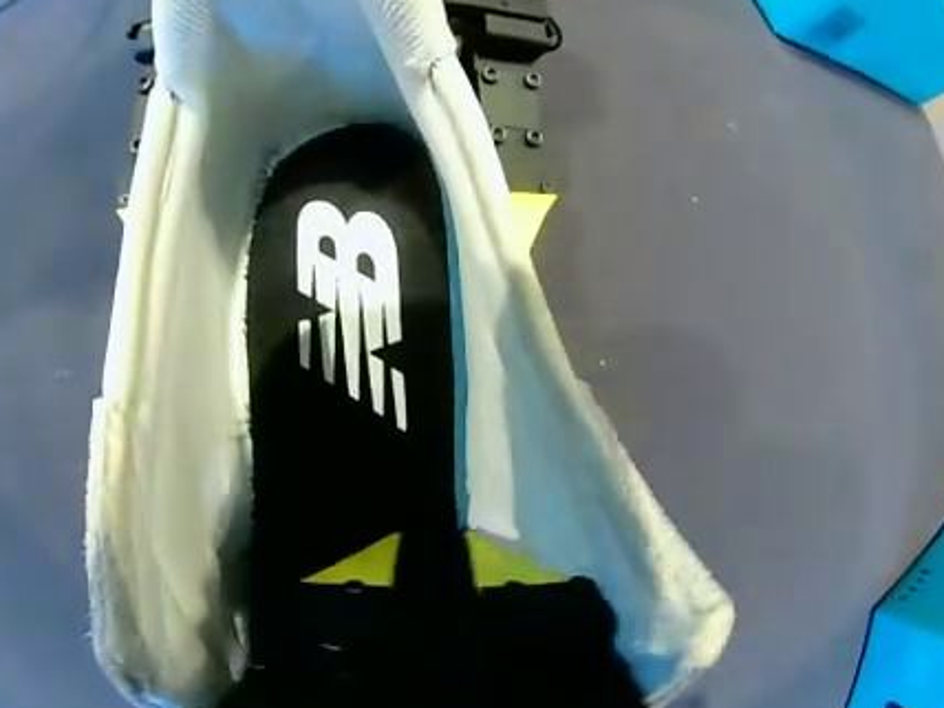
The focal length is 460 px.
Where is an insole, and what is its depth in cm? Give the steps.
Location: (349, 259)
Edge pixels: (250, 362), (451, 360)
Span in pixels = √((451 − 250)² + (362 − 360)²) = 201 px
Physical span ≈ 4.9 cm
Depth = focal length × physical span / span in pixels = 460 × 4.9 / 201 = 11.2 cm
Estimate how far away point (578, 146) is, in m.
0.17
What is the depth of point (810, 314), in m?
0.18
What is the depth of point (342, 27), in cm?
6.4
